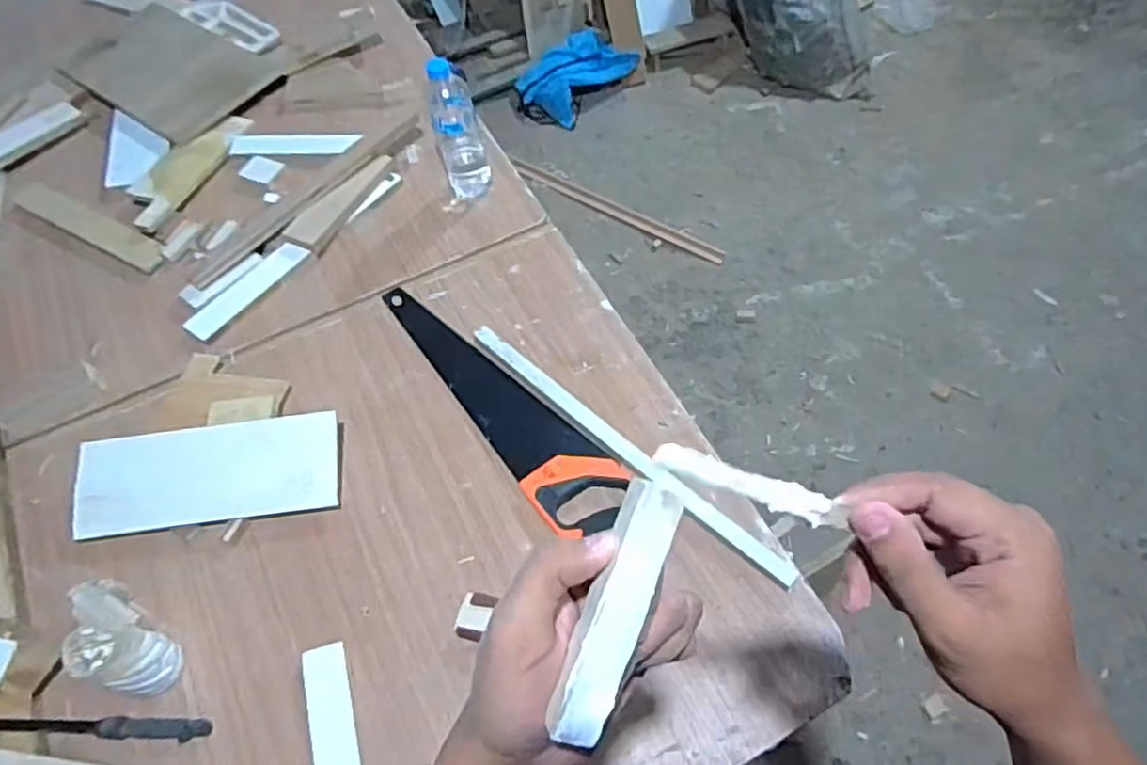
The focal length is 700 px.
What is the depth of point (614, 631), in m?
0.27
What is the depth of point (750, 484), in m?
0.28
